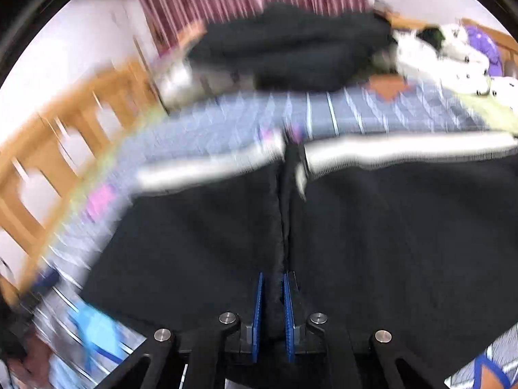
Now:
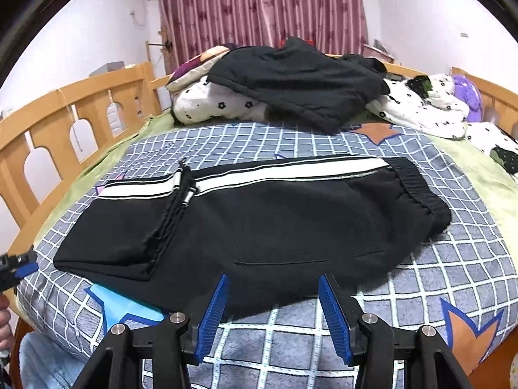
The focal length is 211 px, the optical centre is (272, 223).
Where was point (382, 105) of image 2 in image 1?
[392, 60]
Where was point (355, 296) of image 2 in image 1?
hidden
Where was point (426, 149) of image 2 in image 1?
[453, 109]
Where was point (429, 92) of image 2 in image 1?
[443, 43]
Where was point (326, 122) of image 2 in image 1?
[323, 83]
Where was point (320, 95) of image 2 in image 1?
[312, 53]
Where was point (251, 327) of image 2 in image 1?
hidden
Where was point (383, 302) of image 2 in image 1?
hidden
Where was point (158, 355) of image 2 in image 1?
on the gripper
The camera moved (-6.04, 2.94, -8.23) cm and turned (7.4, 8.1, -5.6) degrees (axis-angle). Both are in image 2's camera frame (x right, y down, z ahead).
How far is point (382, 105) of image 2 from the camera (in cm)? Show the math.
Same point in image 1: (392, 60)
Lens distortion: too large to triangulate
Depth ≈ 60.1 cm
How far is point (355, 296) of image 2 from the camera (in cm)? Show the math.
Same point in image 1: hidden, so can't triangulate
Depth ≈ 19.2 cm
